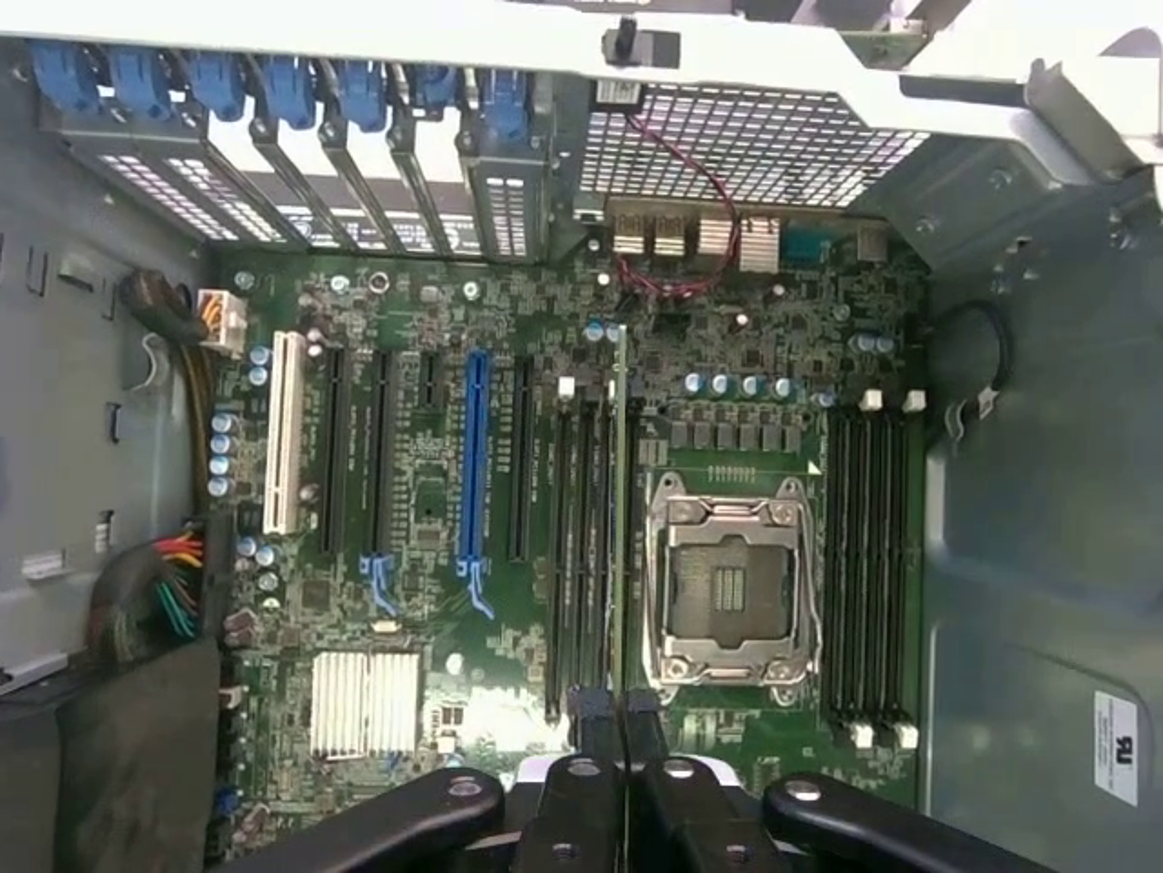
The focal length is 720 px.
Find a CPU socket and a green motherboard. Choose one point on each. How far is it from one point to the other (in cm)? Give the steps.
CPU socket: at (729, 599), depth ≈ 32.1 cm
Green motherboard: at (498, 419), depth ≈ 32.1 cm
Offset in the image plane ≈ 13.1 cm
Depth offset = 32.1 − 32.1 = 0.0 cm
Distance = √(offset in the image plane² + depth offset²) = √(13.1² + 0.0²) = 13.1 cm
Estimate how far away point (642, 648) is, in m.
0.319
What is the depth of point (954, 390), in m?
0.313
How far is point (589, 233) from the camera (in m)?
0.321
